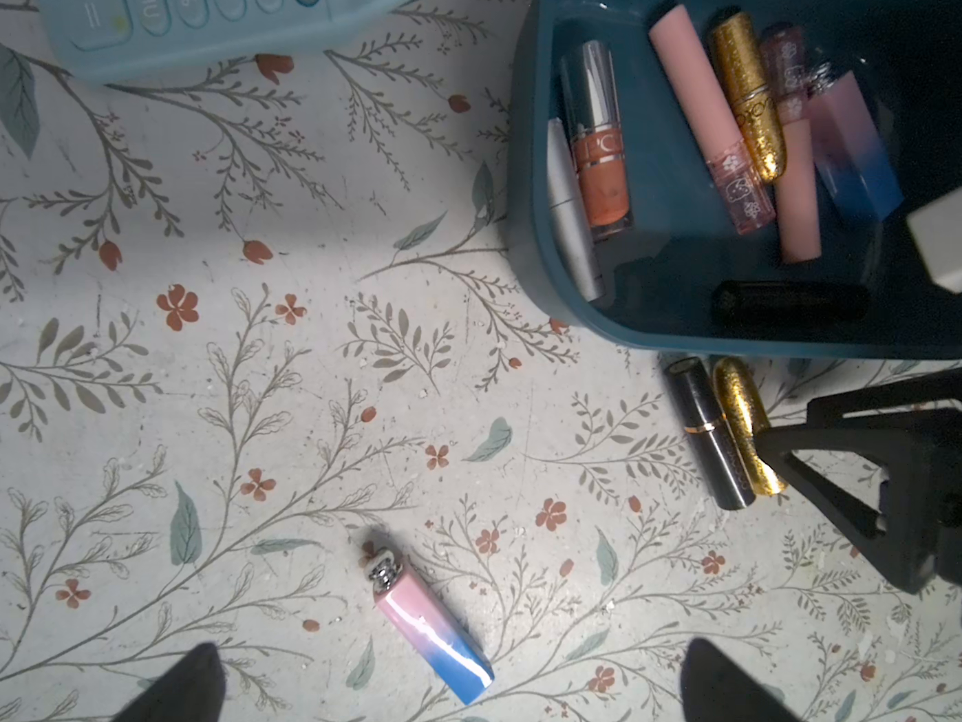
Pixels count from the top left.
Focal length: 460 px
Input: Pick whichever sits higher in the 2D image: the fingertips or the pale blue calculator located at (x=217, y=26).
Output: The pale blue calculator located at (x=217, y=26)
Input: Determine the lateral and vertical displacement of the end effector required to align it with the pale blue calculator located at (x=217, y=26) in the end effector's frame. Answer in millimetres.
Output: 86 mm to the left, then 127 mm up
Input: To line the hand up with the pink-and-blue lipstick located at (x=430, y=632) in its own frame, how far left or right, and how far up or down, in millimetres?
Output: 8 mm to the left, then 97 mm down
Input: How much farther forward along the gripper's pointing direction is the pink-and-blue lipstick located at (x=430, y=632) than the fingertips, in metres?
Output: About 0.083 m
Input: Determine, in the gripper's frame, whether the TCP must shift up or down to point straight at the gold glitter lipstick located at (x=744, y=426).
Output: Down
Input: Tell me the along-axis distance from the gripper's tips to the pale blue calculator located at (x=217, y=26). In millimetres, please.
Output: About 150 mm
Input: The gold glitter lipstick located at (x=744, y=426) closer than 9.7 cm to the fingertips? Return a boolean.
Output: False
